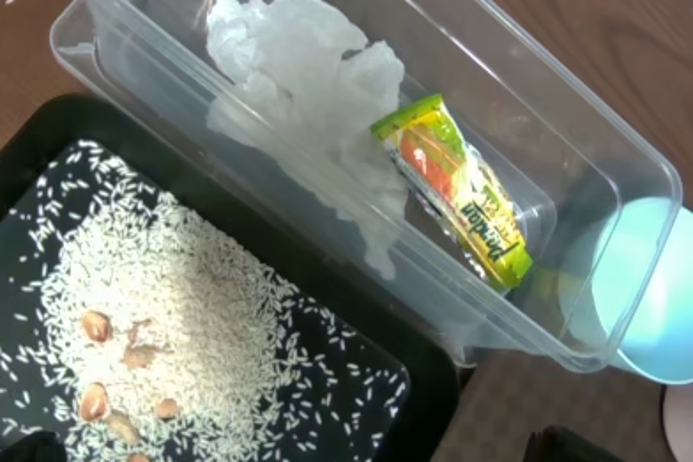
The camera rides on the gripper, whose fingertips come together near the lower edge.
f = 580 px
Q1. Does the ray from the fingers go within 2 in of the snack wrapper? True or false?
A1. false

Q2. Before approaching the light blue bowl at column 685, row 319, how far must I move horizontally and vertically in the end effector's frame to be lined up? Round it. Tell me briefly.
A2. You'd move 11 in to the right and 6 in down.

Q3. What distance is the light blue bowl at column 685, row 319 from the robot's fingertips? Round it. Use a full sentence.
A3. The gap between the jaw tips and the light blue bowl is about 16 in.

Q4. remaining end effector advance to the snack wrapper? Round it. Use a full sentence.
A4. Only counting the approach direction, the snack wrapper is forward of the fingertip plane by 11 in.

